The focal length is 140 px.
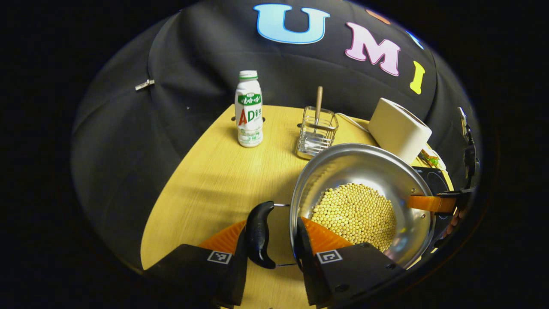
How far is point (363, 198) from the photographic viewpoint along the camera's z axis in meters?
0.209

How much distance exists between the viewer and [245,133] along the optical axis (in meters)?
0.299

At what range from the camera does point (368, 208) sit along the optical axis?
19.4 centimetres

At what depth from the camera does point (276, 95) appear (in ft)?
1.885

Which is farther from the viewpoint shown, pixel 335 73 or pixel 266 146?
pixel 335 73

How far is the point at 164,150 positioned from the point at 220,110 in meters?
0.349

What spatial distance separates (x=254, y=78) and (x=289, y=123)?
242 millimetres

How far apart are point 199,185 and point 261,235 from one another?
0.183 meters

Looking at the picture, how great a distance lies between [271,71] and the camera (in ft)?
1.574

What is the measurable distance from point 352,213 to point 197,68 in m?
0.740

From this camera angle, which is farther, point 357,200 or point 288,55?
point 288,55

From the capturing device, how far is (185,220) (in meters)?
0.167

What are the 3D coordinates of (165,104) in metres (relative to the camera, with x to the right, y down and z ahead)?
(-0.503, -0.272, 0.424)

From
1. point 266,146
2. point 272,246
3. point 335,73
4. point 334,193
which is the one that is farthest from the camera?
point 335,73

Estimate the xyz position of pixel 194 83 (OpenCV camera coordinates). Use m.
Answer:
(-0.365, -0.373, 0.443)

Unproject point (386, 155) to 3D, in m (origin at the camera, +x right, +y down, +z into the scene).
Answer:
(0.209, -0.005, 0.205)

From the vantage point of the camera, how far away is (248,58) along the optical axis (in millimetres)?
416

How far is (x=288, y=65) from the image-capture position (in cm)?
45.8

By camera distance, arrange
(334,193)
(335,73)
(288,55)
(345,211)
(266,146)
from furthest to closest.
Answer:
(335,73)
(288,55)
(266,146)
(334,193)
(345,211)

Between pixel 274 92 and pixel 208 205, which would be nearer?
pixel 208 205

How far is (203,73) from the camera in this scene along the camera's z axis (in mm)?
423

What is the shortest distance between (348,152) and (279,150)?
171 millimetres

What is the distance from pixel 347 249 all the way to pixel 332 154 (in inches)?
6.25
